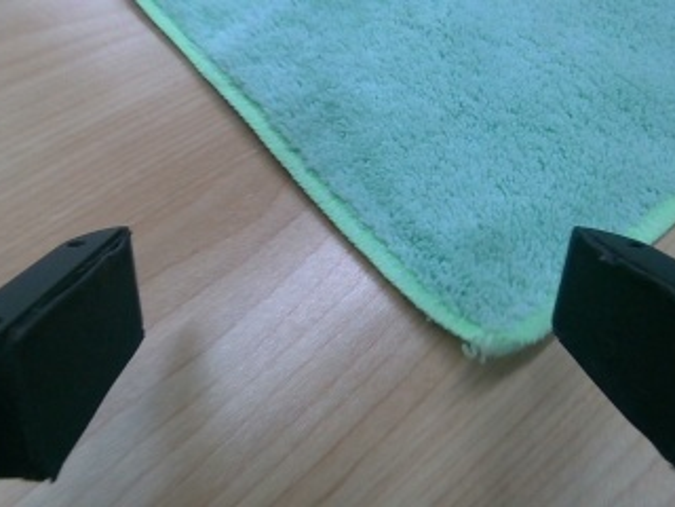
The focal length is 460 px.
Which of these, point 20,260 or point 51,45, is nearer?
point 20,260

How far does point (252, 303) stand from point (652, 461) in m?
0.106

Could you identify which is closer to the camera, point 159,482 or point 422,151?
point 159,482

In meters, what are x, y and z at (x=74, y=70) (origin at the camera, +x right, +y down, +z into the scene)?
(-0.090, -0.063, 0.153)

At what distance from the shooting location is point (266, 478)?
0.342 feet

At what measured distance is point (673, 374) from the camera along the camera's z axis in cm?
6.9

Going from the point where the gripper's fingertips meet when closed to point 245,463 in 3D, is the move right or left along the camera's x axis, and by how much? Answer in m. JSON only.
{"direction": "left", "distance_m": 0.022}

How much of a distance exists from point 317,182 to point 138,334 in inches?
2.82

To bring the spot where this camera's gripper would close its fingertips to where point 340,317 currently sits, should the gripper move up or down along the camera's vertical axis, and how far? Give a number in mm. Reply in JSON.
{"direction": "down", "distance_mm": 22}

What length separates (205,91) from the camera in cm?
15.3

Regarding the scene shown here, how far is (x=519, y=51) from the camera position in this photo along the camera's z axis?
0.170 metres

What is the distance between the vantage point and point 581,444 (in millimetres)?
113

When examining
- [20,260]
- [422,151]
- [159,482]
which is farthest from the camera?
[422,151]

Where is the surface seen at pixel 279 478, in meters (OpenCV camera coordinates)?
(-0.013, 0.052, 0.104)

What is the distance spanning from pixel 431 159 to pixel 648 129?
7.6 cm

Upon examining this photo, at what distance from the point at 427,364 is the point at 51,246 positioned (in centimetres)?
10.8

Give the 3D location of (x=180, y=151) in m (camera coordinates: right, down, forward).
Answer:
(-0.049, -0.032, 0.142)

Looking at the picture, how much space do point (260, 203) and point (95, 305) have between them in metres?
0.067

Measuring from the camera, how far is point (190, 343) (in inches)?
4.58

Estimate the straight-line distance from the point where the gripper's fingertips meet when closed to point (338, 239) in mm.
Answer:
24

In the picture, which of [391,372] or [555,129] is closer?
[391,372]

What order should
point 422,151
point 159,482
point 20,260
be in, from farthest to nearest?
point 422,151 > point 20,260 > point 159,482

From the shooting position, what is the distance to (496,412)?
0.375ft

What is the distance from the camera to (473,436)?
11.2cm

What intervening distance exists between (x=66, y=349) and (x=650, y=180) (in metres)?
0.166

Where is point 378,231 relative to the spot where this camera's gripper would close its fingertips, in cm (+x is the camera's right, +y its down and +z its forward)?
(1.2, -0.2, 2.6)

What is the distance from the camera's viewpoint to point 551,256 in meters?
0.134
